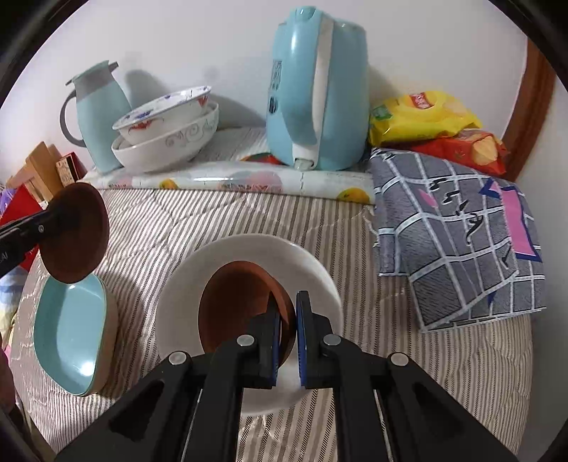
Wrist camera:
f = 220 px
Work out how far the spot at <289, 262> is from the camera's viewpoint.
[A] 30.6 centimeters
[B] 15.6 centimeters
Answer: B
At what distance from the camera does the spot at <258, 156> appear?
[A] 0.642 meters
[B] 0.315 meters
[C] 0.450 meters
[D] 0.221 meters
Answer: B
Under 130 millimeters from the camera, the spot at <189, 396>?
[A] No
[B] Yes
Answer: B
